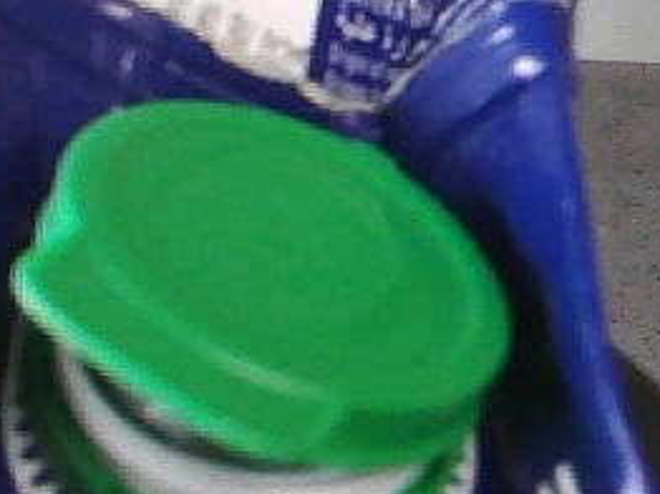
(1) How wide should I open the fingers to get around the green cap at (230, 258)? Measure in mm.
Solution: Roughly 28 mm
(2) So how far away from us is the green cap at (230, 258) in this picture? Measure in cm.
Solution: Roughly 7.5 cm
